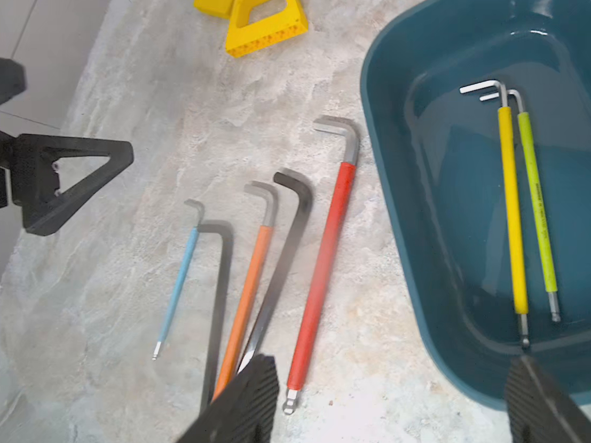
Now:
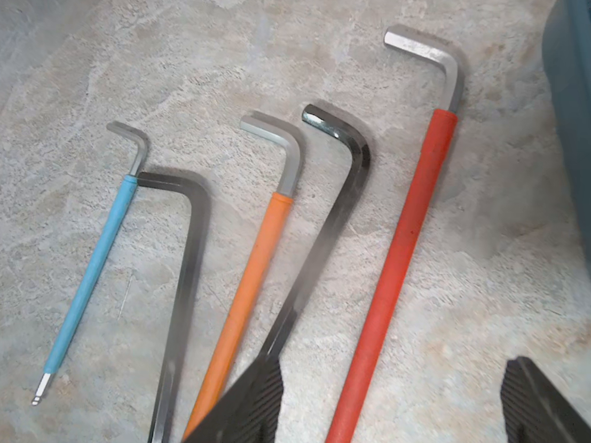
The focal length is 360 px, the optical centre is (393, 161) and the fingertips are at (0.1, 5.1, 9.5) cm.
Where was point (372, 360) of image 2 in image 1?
[314, 319]
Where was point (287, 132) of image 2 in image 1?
[267, 190]
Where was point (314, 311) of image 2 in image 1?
[286, 294]
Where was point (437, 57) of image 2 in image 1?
[341, 132]
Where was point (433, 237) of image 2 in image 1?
[349, 240]
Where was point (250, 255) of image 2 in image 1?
[250, 264]
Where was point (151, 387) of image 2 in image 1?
[206, 347]
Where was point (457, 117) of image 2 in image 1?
[356, 165]
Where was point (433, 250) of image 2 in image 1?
[349, 249]
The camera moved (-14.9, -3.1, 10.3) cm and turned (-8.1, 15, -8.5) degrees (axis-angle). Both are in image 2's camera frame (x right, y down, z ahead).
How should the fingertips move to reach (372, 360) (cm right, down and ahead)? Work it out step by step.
Match in image 1: (314, 319)
Lens distortion: small
Corrected for the turn = (314, 319) rotated by (8.1, -15, 8.5) degrees = (193, 253)
Disparity in x = 193 - 372 = -179 px
Pixels from centre = 193 - 393 = -200 px
Depth = (focal length · move right - pixels from centre · move ahead) / disparity = (360 · (-14.9) - (-200) · 10.3) / (-179) = (-5364 - (-2060)) / (-179) = -3304 / (-179) = 18.5 cm
Right of the camera ≈ -1.1 cm
Down from the camera ≈ 9.5 cm
From the fingertips = (right, down, depth) - fingertips = (-1.1, 9.5, 18.5) - (0.1, 5.1, 9.5) = (-1.2, 4.4, 9.0) cm
Between the fingers? no
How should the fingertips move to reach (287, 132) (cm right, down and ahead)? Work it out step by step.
Match in image 1: (267, 190)
Lens distortion: small
Corrected for the turn = (267, 190) rotated by (8.1, -15, 8.5) degrees = (148, 110)
Disparity in x = 148 - 287 = -139 px
Pixels from centre = 148 - 393 = -245 px
Depth = (focal length · move right - pixels from centre · move ahead) / disparity = (360 · (-14.9) - (-245) · 10.3) / (-139) = (-5364 - (-2523.5)) / (-139) = -2840.5 / (-139) = 20.4 cm
Right of the camera = (x - centre x) · depth / focal length = (287 - 393) · 20.4 / 360 = -6.0 cm
Down from the camera = (y - centre y) · depth / focal length = (132 - 161) · 20.4 / 360 = -1.6 cm
From the fingertips = (right, down, depth) - fingertips = (-6.0, -1.6, 20.4) - (0.1, 5.1, 9.5) = (-6.1, -6.7, 10.9) cm
Between the fingers? no
